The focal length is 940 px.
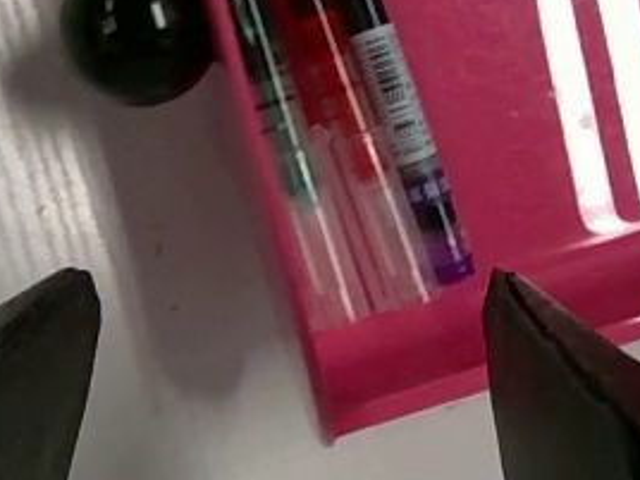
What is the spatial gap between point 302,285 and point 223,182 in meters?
0.042

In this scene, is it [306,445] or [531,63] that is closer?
[531,63]

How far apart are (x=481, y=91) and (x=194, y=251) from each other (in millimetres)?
76

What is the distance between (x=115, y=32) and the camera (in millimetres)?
169

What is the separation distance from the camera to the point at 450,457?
25.5cm

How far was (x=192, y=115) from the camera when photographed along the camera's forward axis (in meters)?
0.221

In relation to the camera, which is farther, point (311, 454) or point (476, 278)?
point (311, 454)

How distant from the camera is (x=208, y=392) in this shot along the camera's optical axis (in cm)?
22.4

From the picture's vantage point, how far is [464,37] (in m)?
0.205

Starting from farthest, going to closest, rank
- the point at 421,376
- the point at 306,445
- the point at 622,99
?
the point at 306,445
the point at 622,99
the point at 421,376

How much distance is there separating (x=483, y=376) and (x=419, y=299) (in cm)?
2.5

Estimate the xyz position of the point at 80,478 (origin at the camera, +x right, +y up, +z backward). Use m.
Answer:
(-0.053, -0.053, -0.211)

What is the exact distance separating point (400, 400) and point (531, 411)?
0.066 m

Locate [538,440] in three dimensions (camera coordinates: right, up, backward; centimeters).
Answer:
(2.7, -2.4, -11.5)

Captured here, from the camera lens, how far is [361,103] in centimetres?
19.8

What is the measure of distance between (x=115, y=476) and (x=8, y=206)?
6.5 cm

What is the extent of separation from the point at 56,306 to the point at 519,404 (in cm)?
6.5

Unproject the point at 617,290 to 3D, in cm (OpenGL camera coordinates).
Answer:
(6.6, -1.1, -20.7)

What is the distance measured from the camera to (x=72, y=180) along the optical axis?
21.0 centimetres

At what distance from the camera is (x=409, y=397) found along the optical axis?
0.184 m

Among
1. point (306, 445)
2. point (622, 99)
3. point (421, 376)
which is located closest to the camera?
point (421, 376)

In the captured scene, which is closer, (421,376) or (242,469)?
(421,376)

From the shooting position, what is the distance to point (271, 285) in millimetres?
231
